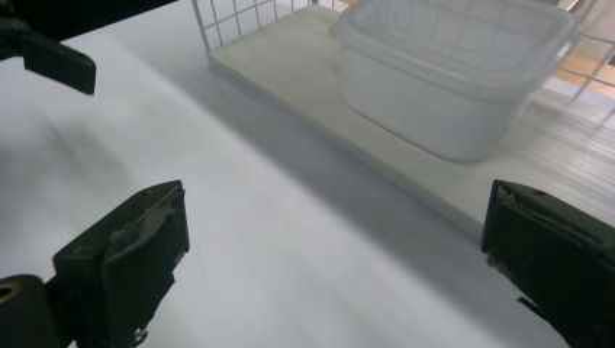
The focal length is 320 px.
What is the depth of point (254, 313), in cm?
16.5
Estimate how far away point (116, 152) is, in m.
0.244
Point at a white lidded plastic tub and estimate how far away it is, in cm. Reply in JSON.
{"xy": [450, 71], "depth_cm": 16.2}
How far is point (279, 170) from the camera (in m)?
0.227
